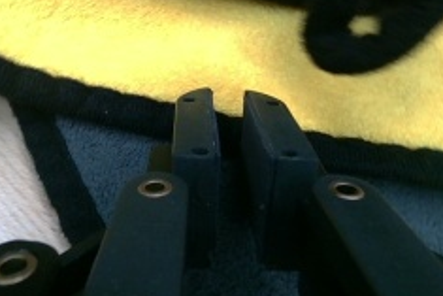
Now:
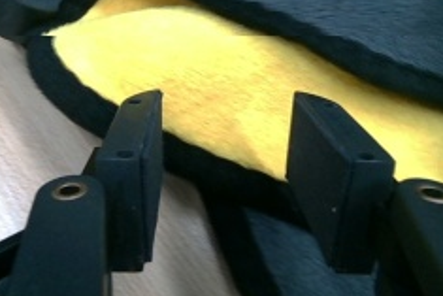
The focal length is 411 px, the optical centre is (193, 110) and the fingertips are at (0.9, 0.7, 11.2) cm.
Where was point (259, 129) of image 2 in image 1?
[69, 36]
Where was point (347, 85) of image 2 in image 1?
out of view
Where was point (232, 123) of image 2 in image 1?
[36, 31]
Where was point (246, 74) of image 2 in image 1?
out of view
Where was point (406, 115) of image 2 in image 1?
[233, 11]
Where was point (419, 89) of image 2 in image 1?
out of view
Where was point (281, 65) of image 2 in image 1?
out of view
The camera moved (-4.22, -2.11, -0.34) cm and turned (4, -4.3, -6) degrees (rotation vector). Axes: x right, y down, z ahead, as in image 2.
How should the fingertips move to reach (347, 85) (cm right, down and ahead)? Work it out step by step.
In image 1: out of view, so can't triangulate
Estimated depth ≈ 13.5 cm
Right of the camera = (x − centre x) × depth ÷ focal length = (347 − 193) × 13.5 ÷ 411 = 5.1 cm
Down from the camera = (y − centre y) × depth ÷ focal length = (85 − 110) × 13.5 ÷ 411 = -0.8 cm
Offset = (right, down, depth) − fingertips = (5.1, -0.8, 13.5) − (0.9, 0.7, 11.2) = (4.2, -1.5, 2.3) cm
Between the fingers? no
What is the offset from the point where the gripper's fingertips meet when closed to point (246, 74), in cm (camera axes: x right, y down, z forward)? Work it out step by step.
In image 1: out of view, so can't triangulate
Estimated depth ≈ 13.0 cm
Right of the camera = (x − centre x) × depth ÷ focal length = (246 − 193) × 13.0 ÷ 411 = 1.7 cm
Down from the camera = (y − centre y) × depth ÷ focal length = (74 − 110) × 13.0 ÷ 411 = -1.1 cm
Offset = (right, down, depth) − fingertips = (1.7, -1.1, 13.0) − (0.9, 0.7, 11.2) = (0.8, -1.8, 1.8) cm
Between the fingers? no
